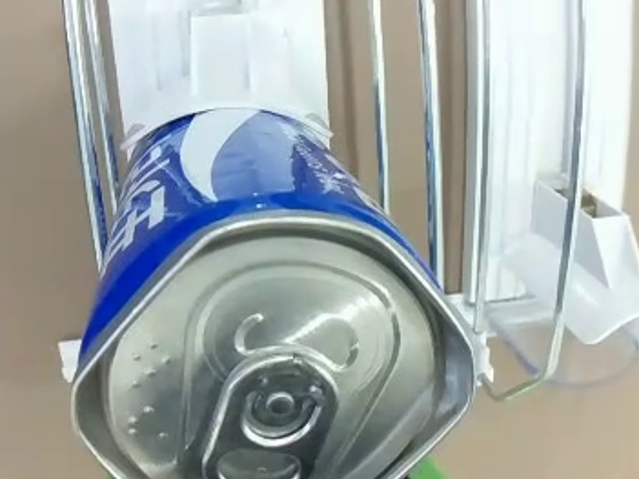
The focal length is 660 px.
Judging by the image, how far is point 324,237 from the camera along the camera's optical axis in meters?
0.075

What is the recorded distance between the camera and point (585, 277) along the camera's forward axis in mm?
203

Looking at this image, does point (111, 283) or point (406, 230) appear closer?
point (111, 283)

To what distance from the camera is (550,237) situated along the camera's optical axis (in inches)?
8.84

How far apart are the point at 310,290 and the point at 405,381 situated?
0.063ft

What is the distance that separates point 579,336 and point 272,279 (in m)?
0.145

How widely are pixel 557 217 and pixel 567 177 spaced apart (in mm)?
23

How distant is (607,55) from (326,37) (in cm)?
10.5

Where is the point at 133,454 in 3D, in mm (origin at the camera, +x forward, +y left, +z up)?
(79, 24, -28)

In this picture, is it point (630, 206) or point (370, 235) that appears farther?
point (630, 206)

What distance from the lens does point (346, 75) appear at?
210 millimetres

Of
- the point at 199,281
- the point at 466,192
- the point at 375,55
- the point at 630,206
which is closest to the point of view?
the point at 199,281

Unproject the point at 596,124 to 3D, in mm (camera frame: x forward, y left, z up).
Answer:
(230, -104, 43)

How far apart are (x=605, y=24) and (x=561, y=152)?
50mm

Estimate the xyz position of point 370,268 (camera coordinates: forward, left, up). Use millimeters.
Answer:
(78, -6, -3)

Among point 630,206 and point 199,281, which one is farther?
point 630,206

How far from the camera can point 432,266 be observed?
239 millimetres

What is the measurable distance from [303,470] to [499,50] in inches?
6.73

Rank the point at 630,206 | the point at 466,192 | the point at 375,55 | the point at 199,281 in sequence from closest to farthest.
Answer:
the point at 199,281 → the point at 375,55 → the point at 466,192 → the point at 630,206

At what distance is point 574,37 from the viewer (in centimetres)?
21.6

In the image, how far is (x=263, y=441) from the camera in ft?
0.272

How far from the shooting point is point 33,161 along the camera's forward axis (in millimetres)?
200

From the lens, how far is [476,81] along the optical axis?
215 millimetres
